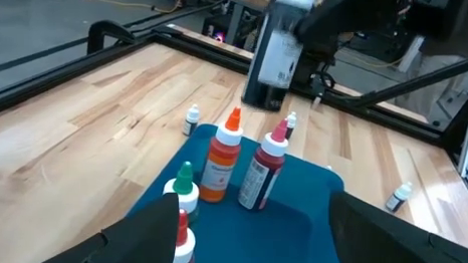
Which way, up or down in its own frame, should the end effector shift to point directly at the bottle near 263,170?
To aim directly at the bottle near 263,170, the end effector must shift, in its own frame, down.
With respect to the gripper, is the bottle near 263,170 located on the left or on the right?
In the photo, the bottle near 263,170 is found to the right of the gripper.
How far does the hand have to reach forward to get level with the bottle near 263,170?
The approach depth from the fingertips to the bottle near 263,170 is about 0.240 meters.
